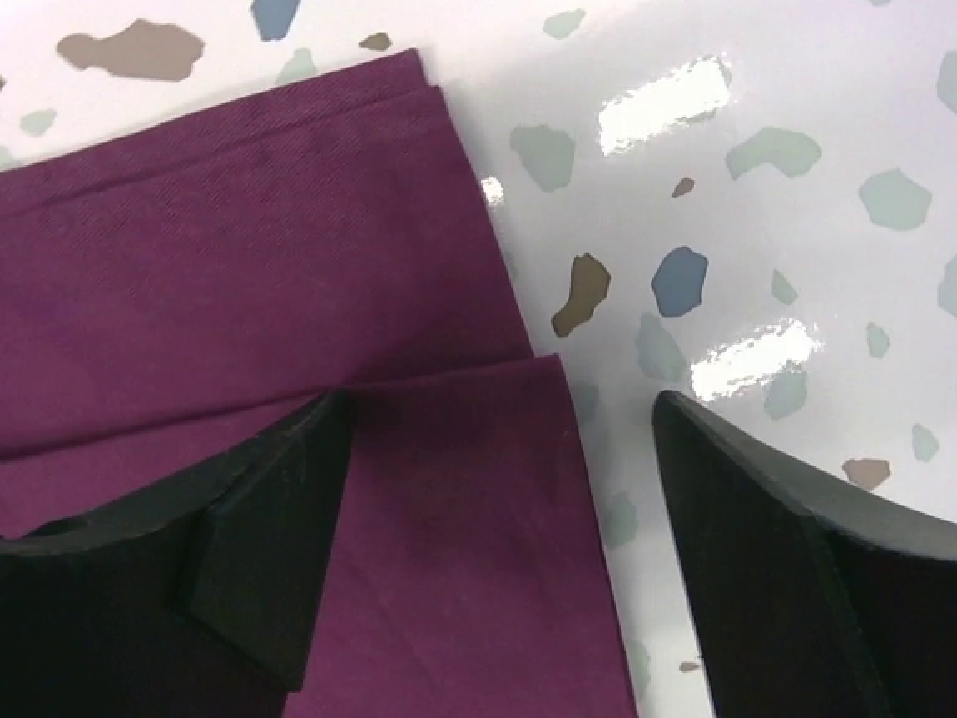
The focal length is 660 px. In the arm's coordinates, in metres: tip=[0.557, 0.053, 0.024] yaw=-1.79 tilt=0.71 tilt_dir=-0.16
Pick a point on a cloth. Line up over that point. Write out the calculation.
Cloth: pixel (178, 280)
Spot straight below the gripper: (501, 407)
Offset right in the picture ≈ -0.074 m
Offset up in the picture ≈ 0.029 m
Picture right, in the arm's axes = (cos(yaw), sin(yaw)) = (cos(-1.79), sin(-1.79)) = (-0.217, -0.976)
Picture up, in the arm's axes = (-sin(yaw), cos(yaw)) = (0.976, -0.217)
Move = offset right × picture right + offset up × picture up = -0.074 × (-0.217, -0.976) + 0.029 × (0.976, -0.217) = (0.044, 0.066) m
Target = tip + move = (0.557, 0.053) + (0.044, 0.066) = (0.601, 0.119) m
Length of the move = √(0.044² + 0.066²) = 0.079 m
Lined up before the move (within 0.02 m)? 0.079 ≥ 0.02, so no
